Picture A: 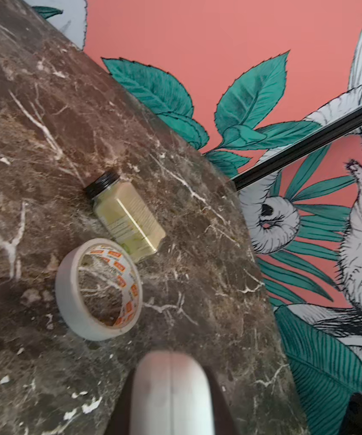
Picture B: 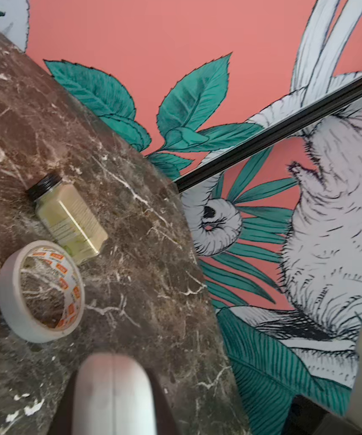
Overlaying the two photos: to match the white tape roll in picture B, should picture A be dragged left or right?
left
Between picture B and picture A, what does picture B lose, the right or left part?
left
